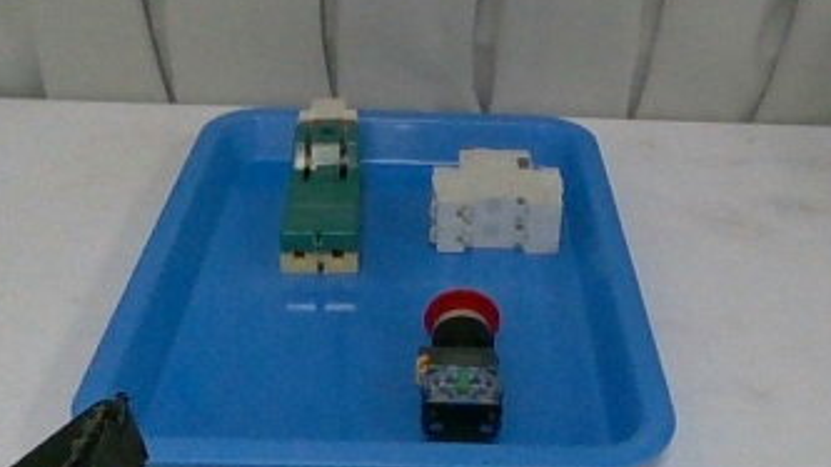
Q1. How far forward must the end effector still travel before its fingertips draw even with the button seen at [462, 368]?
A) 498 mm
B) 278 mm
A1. B

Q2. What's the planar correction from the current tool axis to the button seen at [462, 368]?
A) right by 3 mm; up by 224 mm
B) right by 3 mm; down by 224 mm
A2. B

